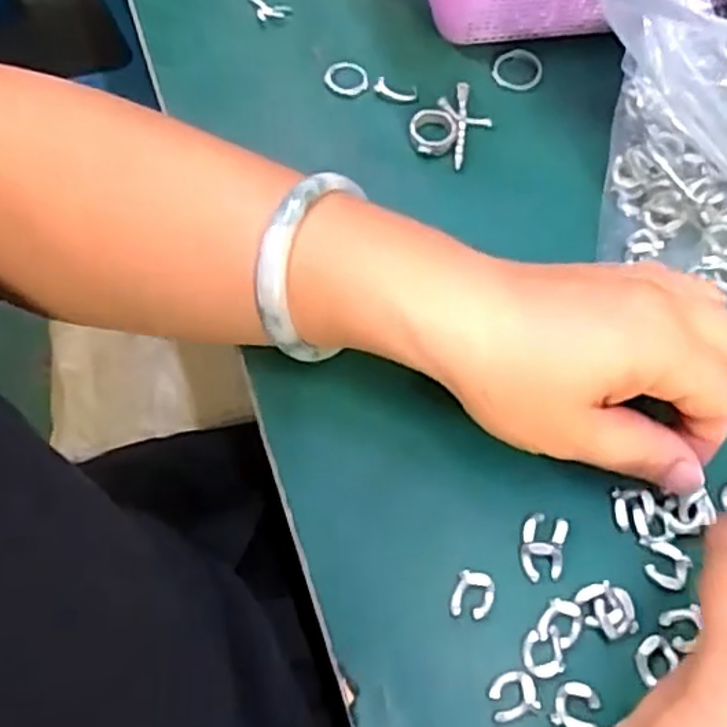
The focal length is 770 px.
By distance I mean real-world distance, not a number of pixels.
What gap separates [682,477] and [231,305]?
0.17 m

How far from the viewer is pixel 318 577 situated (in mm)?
283

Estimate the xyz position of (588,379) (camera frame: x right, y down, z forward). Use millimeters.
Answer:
(71, 5, 232)

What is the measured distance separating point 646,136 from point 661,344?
0.13 m

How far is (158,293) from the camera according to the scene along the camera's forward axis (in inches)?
11.29

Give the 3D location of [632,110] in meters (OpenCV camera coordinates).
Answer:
(0.119, -0.111, 0.319)

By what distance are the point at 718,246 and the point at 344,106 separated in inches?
7.29

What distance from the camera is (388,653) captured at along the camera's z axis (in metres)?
0.27

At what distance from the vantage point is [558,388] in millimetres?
234

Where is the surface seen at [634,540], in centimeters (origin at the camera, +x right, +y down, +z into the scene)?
(10.0, 6.5, 27.5)

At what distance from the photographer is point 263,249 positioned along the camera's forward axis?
0.846 feet

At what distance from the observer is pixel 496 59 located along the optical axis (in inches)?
14.42

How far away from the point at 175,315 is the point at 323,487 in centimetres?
8.4

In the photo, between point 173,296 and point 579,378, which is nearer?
point 579,378

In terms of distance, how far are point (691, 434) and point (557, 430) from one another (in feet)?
0.18

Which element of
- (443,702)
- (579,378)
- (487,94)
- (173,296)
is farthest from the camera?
(487,94)

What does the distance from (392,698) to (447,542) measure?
5.4 cm

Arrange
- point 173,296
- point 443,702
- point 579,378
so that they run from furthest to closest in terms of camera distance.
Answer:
point 173,296, point 443,702, point 579,378

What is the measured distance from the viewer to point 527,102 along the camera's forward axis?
359 millimetres

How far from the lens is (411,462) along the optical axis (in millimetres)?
295

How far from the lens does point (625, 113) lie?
1.053 ft

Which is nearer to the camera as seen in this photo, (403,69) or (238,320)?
(238,320)
